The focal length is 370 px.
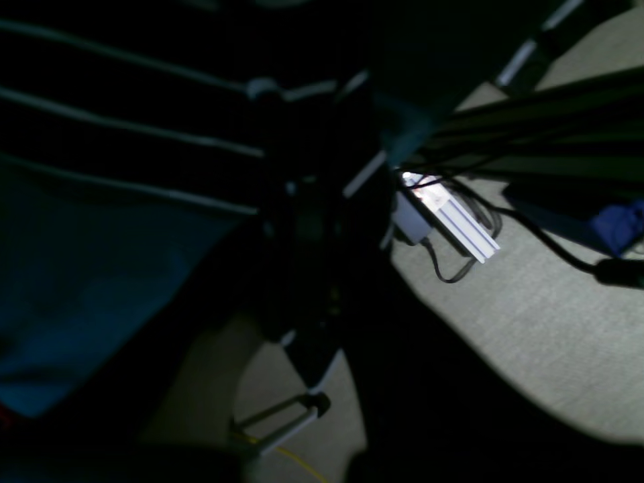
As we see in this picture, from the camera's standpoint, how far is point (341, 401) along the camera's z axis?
107.3 cm

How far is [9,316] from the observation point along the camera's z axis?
7.16 inches

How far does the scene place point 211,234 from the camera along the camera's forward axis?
0.179 m

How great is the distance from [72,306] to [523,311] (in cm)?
99.9

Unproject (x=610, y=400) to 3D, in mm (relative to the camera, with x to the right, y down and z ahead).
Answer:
(765, 425, 990)

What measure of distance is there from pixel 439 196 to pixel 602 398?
712 millimetres

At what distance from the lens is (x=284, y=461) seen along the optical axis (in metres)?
1.102

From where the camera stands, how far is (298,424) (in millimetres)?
1014

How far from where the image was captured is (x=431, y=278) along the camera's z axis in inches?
36.98

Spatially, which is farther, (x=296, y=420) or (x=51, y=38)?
(x=296, y=420)

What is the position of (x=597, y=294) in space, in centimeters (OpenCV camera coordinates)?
(68.3, 13.3, 93.1)

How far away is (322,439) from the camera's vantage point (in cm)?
108.7

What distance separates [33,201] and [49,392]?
0.107m

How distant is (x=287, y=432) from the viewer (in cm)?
101.0

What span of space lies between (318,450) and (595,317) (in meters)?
0.838

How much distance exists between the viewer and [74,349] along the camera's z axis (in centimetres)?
19.0

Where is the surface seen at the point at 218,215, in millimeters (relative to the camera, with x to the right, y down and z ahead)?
(-51, -13, 177)

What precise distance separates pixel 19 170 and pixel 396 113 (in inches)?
7.11

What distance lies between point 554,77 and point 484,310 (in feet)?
1.928

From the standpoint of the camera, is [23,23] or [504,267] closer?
[23,23]
